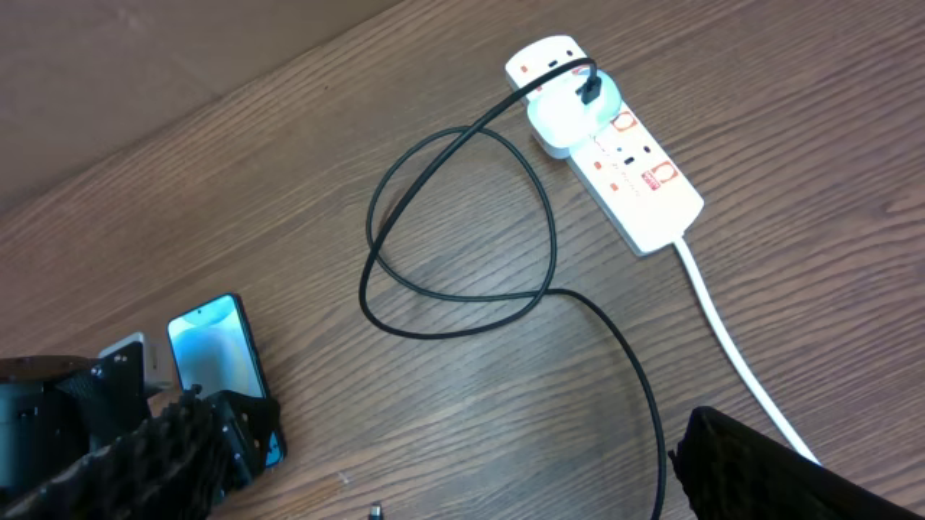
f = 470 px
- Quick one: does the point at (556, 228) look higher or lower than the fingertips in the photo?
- higher
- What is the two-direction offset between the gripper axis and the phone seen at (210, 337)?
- 8.6 inches to the left, then 6.4 inches down
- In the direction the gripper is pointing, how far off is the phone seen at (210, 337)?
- 10.6 inches
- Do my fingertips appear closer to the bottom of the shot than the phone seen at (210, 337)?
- yes
